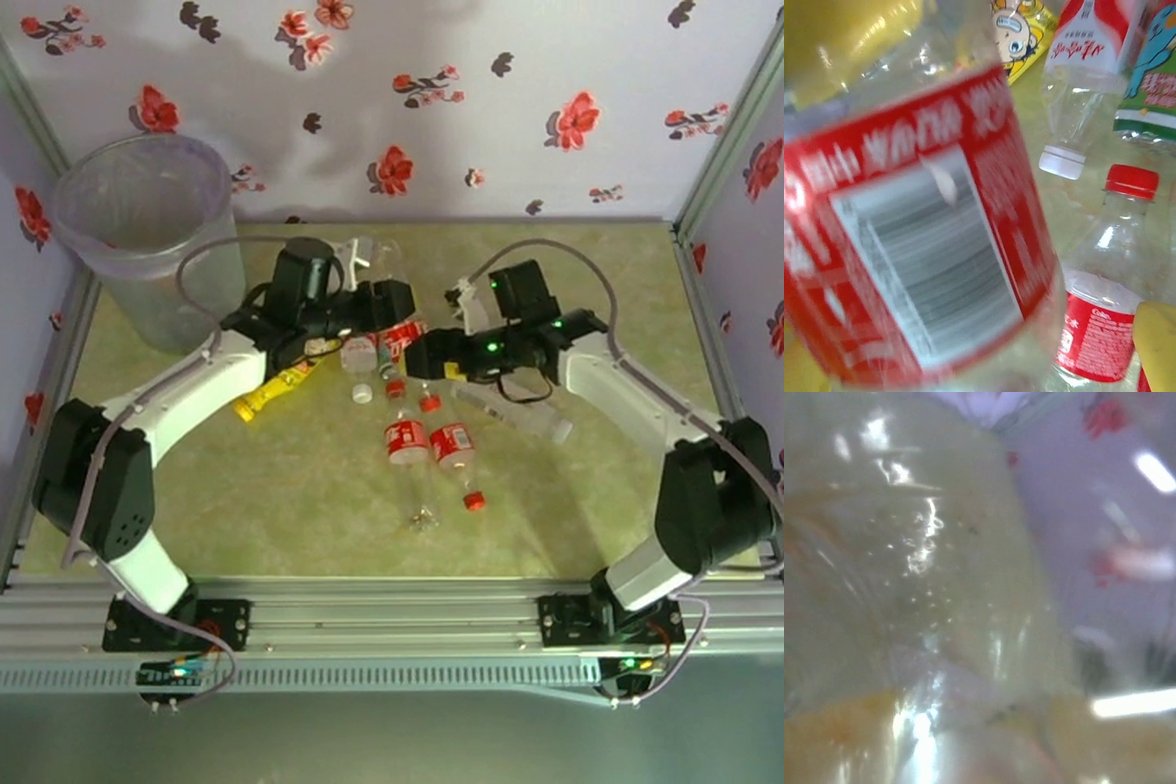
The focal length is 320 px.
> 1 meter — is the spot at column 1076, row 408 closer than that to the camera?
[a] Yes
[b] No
a
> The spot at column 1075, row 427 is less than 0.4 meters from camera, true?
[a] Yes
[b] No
b
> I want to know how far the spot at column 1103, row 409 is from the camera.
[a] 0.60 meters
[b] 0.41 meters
a
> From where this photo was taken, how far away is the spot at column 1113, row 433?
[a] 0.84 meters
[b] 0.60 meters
b
